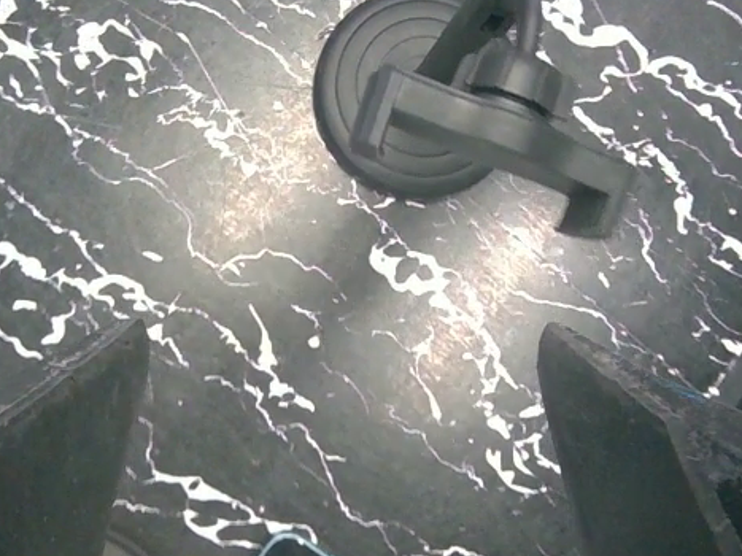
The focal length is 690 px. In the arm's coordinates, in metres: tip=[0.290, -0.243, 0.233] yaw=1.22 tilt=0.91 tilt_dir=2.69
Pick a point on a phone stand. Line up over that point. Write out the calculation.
Phone stand: at (440, 102)
Spot straight below the gripper: (296, 299)
Error right in the picture ≈ 0.029 m
Error up in the picture ≈ 0.058 m
Picture right, in the arm's axes = (cos(yaw), sin(yaw)) = (cos(1.22), sin(1.22)) = (0.344, 0.939)
Picture up, in the arm's axes = (-sin(yaw), cos(yaw)) = (-0.939, 0.344)
Move = error right · picture right + error up · picture up = 0.029 · (0.344, 0.939) + 0.058 · (-0.939, 0.344) = (-0.044, 0.047) m
Target = tip + move = (0.290, -0.243) + (-0.044, 0.047) = (0.246, -0.196) m
Length of the move = √((-0.044)² + 0.047²) = 0.064 m
Lined up before the move (within 0.02 m)? 0.064 ≥ 0.02, so no
